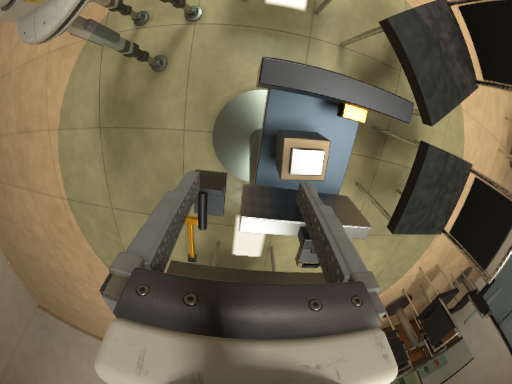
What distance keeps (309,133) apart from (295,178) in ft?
0.245

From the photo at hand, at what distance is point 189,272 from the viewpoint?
1.479ft

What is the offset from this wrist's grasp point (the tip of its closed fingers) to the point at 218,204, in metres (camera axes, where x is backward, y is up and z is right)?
(-0.222, -0.029, -0.066)

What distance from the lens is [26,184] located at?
1145mm

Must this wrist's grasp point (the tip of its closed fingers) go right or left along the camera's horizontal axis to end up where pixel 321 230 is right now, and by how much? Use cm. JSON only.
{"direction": "right", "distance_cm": 4.3}

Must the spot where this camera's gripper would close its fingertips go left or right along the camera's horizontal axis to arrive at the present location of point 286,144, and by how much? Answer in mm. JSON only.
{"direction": "right", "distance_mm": 45}

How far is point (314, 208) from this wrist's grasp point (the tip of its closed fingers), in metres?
0.060

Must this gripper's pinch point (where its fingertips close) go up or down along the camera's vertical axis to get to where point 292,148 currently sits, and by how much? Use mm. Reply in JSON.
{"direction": "up", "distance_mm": 50}

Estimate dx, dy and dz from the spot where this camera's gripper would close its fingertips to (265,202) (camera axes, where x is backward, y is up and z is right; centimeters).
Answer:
(-13.6, -2.1, 2.0)

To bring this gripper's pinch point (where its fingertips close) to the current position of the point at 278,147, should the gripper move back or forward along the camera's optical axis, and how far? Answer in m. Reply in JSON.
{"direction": "forward", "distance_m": 0.133}

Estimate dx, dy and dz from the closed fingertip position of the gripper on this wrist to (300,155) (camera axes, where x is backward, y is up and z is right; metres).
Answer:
(-0.090, 0.042, 0.063)

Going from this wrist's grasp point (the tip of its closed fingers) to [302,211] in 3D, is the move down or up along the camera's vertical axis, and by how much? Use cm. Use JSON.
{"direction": "down", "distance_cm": 1.9}

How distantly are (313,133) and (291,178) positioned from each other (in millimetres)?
81

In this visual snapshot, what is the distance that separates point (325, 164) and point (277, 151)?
7.7 centimetres

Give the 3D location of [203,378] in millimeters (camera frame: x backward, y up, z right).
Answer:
(-31, -41, -12)

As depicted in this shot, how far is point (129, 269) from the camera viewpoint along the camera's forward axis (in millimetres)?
64

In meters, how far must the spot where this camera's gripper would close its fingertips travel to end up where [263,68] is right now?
0.121

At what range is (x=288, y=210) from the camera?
0.292 meters

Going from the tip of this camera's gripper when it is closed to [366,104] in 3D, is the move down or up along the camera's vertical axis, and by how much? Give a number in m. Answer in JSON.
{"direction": "up", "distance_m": 0.095}

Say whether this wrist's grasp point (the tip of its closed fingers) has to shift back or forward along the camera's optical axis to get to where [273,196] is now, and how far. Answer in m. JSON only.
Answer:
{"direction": "forward", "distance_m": 0.157}
